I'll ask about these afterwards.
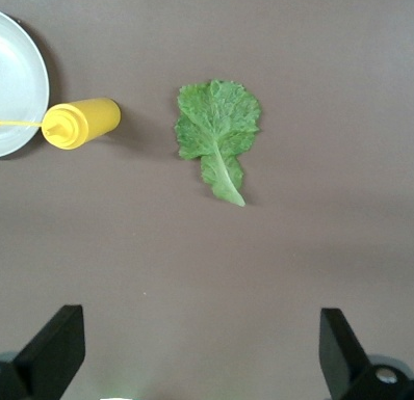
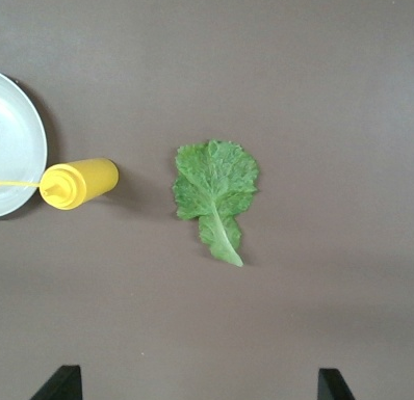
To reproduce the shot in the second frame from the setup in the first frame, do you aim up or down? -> Up
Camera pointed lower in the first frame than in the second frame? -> Yes
